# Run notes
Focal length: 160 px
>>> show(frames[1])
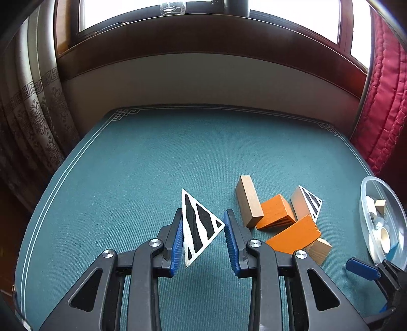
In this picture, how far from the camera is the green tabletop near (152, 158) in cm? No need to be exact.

25

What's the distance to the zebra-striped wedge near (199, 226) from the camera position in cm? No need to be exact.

10

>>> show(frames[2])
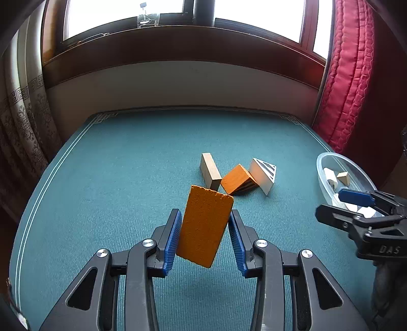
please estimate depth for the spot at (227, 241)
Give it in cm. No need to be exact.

17

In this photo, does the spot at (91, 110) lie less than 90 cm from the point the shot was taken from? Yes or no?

Yes.

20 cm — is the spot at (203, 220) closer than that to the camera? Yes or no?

Yes.

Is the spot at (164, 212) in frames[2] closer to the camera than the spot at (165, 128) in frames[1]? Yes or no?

Yes.

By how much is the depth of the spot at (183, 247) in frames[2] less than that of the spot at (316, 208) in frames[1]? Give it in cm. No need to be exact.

5

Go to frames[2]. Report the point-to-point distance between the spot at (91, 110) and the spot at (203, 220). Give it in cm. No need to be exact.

56

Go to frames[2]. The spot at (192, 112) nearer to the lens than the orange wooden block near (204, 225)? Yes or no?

No.

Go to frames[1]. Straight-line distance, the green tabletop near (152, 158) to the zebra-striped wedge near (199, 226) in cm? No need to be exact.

18

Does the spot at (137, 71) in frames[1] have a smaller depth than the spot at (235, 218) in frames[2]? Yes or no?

No.

